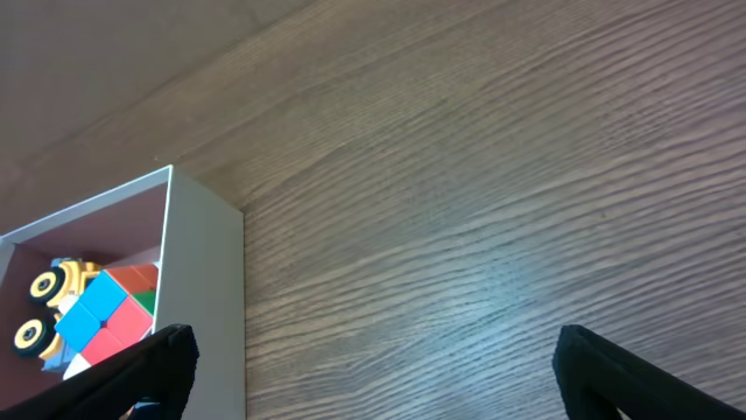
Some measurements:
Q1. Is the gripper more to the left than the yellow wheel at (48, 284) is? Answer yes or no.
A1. no

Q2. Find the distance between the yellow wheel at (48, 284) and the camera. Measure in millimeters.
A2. Roughly 329 millimetres from the viewpoint.

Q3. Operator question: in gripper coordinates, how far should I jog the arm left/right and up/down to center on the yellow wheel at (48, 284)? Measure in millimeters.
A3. The gripper should go 284 millimetres left and 126 millimetres down.

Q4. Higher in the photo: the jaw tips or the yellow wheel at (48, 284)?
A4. In the photo, the yellow wheel at (48, 284) appears higher than the jaw tips.

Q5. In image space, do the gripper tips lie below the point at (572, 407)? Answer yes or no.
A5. No.

